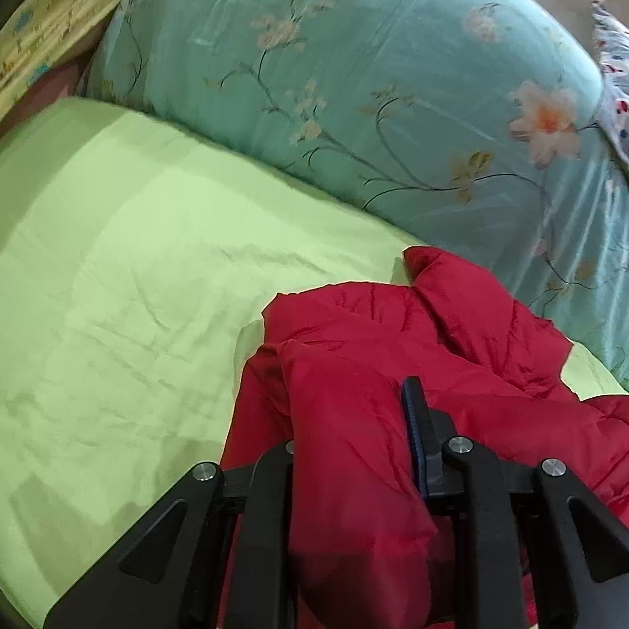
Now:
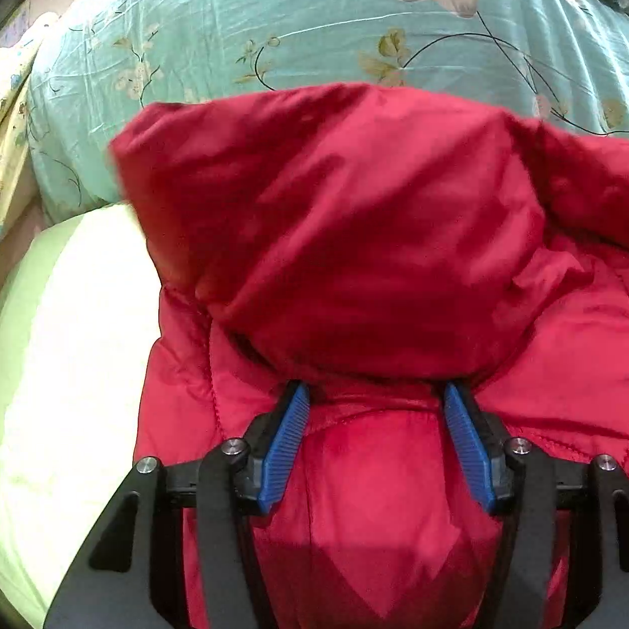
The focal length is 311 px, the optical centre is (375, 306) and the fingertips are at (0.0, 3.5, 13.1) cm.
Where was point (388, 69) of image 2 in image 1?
[465, 175]
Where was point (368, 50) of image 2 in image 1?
[463, 154]
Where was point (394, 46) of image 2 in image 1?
[480, 163]
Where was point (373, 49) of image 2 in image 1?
[467, 156]
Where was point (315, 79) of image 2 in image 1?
[413, 147]
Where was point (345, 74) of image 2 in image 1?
[435, 160]
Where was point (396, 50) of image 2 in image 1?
[480, 166]
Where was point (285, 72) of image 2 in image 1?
[397, 127]
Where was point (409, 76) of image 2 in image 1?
[474, 188]
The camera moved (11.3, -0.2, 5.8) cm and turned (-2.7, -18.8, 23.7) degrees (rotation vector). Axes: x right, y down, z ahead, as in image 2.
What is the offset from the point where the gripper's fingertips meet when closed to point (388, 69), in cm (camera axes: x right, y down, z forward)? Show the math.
Match in image 1: (465, 175)
Lens distortion: large, but it has little effect on this depth
With the camera's turn undone = (465, 175) rotated by (2.7, 18.8, -23.7) degrees = (514, 86)
Disparity in x = 514 - 388 = 126 px
Pixels from centre = 514 - 375 = 139 px
Depth = (focal length * move right - pixels from centre * move ahead) / disparity = (311 * 11.3 - 139 * 5.8) / 126 = (3514.3 - 806.2) / 126 = 2708.1 / 126 = 21.5 cm
Right of the camera ≈ 1.2 cm
Down from the camera ≈ -20.9 cm
From the fingertips = (right, down, depth) - fingertips = (1.2, -20.9, 21.5) - (0.0, 3.5, 13.1) = (1.2, -24.4, 8.4) cm
Is that point where the fingertips would close? no
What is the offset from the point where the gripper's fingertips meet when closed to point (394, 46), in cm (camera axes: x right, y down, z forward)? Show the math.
Match in image 1: (480, 163)
Lens distortion: large, but it has little effect on this depth
With the camera's turn undone = (480, 163) rotated by (2.7, 18.8, -23.7) degrees = (526, 63)
Disparity in x = 526 - 394 = 132 px
Pixels from centre = 526 - 375 = 151 px
Depth = (focal length * move right - pixels from centre * move ahead) / disparity = (311 * 11.3 - 151 * 5.8) / 132 = (3514.3 - 875.8) / 132 = 2638.5 / 132 = 20.0 cm
Right of the camera ≈ 1.7 cm
Down from the camera ≈ -22.7 cm
From the fingertips = (right, down, depth) - fingertips = (1.7, -22.7, 20.0) - (0.0, 3.5, 13.1) = (1.7, -26.2, 6.9) cm
Is that point where the fingertips would close? no
